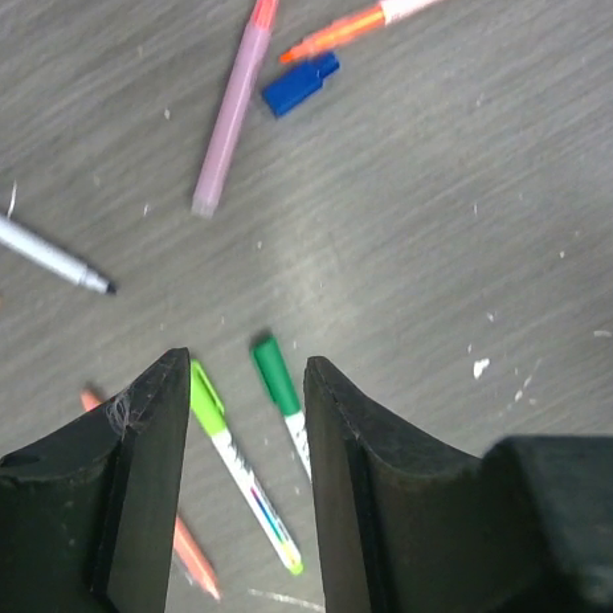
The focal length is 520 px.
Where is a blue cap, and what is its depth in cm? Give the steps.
Position in the image: (299, 82)
Edges: (269, 105), (335, 58)
Apparent size = √((335 - 269)² + (105 - 58)²) = 81 px
True size ≈ 3.3 cm
Depth = focal length × true size / apparent size = 520 × 3.3 / 81 = 21.2 cm
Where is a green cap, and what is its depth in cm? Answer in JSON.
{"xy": [268, 354], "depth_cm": 24.8}
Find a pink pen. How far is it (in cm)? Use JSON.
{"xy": [256, 36], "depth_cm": 20.8}
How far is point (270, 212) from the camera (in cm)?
23.7
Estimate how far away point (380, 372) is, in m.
0.263
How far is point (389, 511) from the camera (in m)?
0.055
